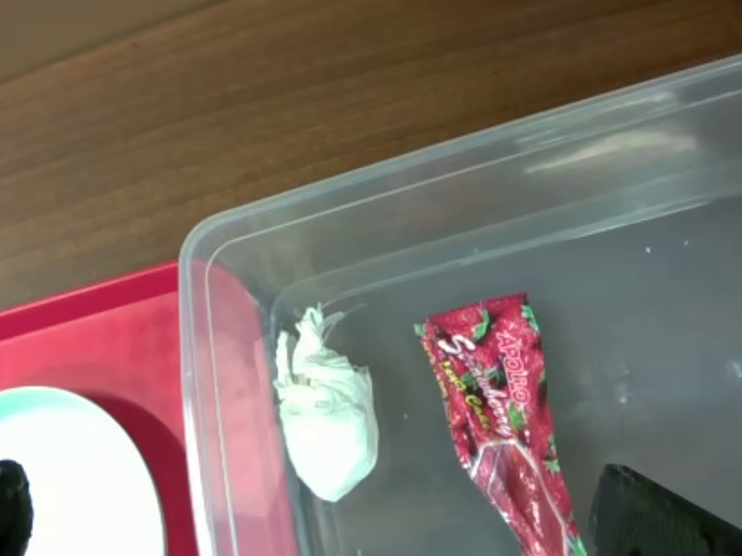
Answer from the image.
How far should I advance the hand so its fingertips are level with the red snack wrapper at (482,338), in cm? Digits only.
17.3
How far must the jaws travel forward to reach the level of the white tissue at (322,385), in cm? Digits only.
15.7
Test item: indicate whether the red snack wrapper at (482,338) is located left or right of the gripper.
right
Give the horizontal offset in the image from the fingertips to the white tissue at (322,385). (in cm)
0.4 to the right
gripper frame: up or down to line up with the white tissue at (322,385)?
down
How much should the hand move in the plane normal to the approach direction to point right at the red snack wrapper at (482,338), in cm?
8.2 to the right / 7.3 down
